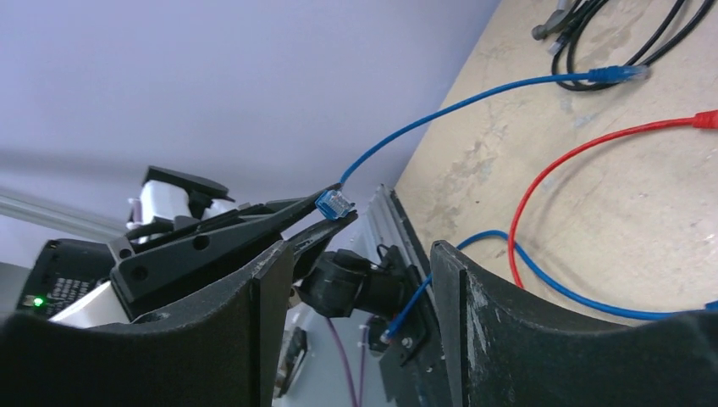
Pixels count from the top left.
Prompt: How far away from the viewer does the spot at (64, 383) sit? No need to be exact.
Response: Maybe 4 centimetres.

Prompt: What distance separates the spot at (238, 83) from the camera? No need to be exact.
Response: Its depth is about 64 centimetres.

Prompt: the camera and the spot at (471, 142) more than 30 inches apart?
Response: No.

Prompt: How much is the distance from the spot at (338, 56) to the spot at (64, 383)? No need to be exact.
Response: ~66 centimetres

